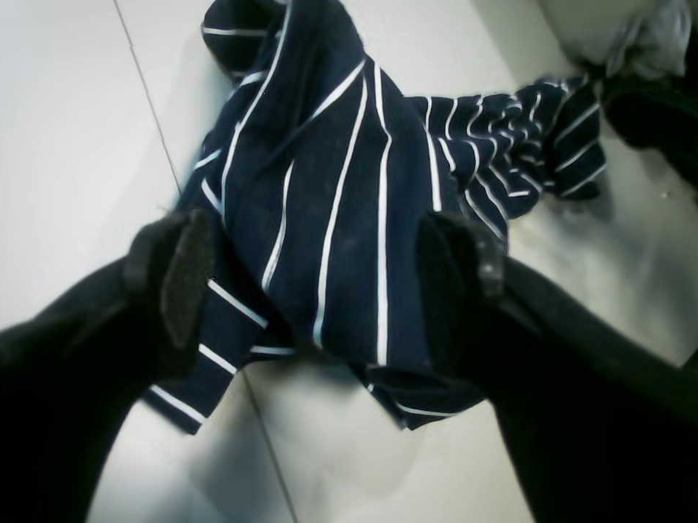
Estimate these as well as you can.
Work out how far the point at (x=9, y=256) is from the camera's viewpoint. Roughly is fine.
About 18 cm from the camera.
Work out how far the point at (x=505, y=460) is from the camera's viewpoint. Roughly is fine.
About 27 cm from the camera.
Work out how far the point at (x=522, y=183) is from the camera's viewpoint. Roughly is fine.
About 39 cm from the camera.
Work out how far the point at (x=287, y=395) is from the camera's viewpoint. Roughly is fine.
About 22 cm from the camera.
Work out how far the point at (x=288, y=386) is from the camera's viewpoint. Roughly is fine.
About 22 cm from the camera.
